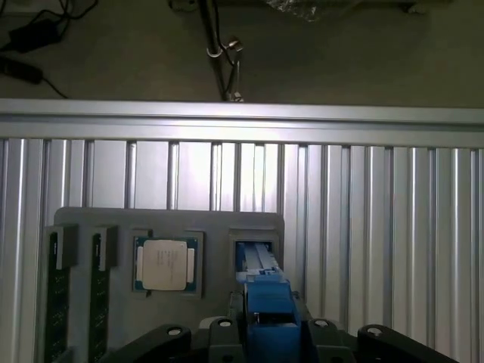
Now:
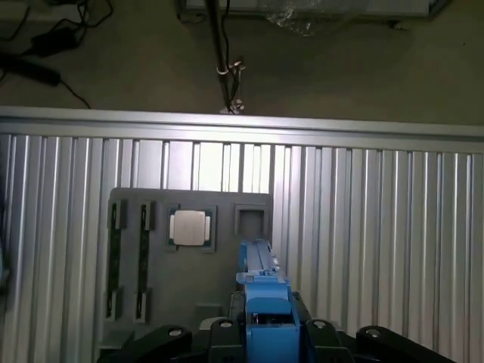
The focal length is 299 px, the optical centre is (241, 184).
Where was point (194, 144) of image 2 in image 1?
[171, 144]
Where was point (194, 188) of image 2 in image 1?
[173, 206]
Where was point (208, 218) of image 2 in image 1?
[191, 250]
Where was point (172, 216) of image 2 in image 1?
[139, 249]
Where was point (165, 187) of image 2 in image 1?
[132, 206]
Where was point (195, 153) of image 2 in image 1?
[173, 157]
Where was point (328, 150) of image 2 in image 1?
[360, 148]
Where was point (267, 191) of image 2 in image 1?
[274, 209]
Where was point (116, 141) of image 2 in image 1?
[62, 142]
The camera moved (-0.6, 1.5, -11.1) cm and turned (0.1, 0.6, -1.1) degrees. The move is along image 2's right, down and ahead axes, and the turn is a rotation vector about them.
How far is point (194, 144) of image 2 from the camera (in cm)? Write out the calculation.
Match in image 1: (171, 144)
Lens distortion: small
With the camera's turn undone = (171, 144) rotated by (-0.1, -0.6, 1.1) degrees = (168, 143)
Disparity in x = 168 − 194 = -26 px
Pixels from centre = 168 − 241 = -73 px
Depth = (focal length × move right − pixels from centre × move ahead) ÷ disparity = (299 × (-0.6) − (-73) × (-11.1)) ÷ (-26) = (-179.4 − 810.3) ÷ (-26) = -989.7 ÷ (-26) = 38.1 cm
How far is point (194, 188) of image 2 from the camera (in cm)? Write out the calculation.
Match in image 1: (173, 206)
Lens distortion: small
With the camera's turn undone = (173, 206) rotated by (-0.1, -0.6, 1.1) degrees = (169, 205)
Disparity in x = 169 − 194 = -25 px
Pixels from centre = 169 − 241 = -72 px
Depth = (focal length × move right − pixels from centre × move ahead) ÷ disparity = (299 × (-0.6) − (-72) × (-11.1)) ÷ (-25) = (-179.4 − 799.2) ÷ (-25) = -978.6 ÷ (-25) = 39.1 cm
